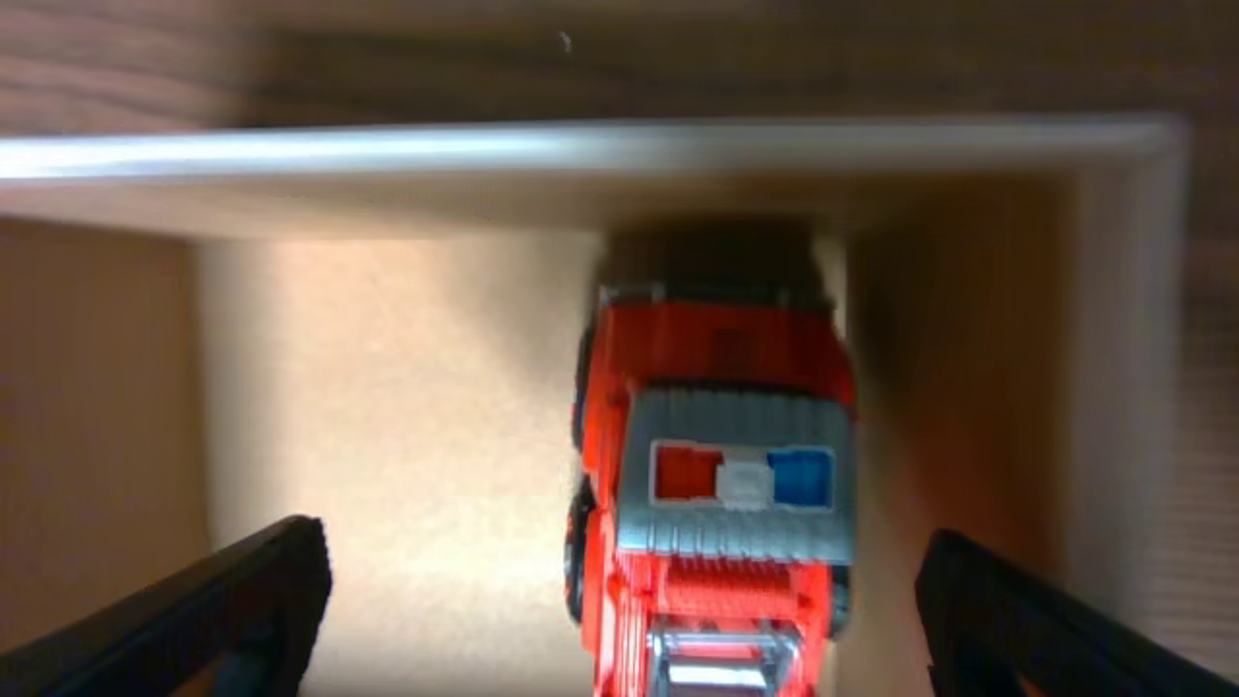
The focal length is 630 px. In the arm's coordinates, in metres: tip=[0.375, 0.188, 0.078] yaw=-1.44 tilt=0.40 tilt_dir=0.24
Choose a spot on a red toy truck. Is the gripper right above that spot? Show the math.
Red toy truck: pixel (711, 515)
Going straight down, the gripper lands at: (615, 555)
Gap right in the image ≈ 0.016 m
Gap up in the image ≈ 0.007 m
Image right, in the arm's axes = (cos(yaw), sin(yaw)) = (cos(-1.44), sin(-1.44)) = (0.130, -0.991)
Image up, in the arm's axes = (-sin(yaw), cos(yaw)) = (0.991, 0.130)
Move = gap right × image right + gap up × image up = 0.016 × (0.130, -0.991) + 0.007 × (0.991, 0.130) = (0.009, -0.015) m
New position = tip + move = (0.375, 0.188) + (0.009, -0.015) = (0.384, 0.173) m
Length of the move = √(0.009² + (-0.015)²) = 0.017 m
Lined up (within 0.02 m)? 0.017 < 0.02, so yes
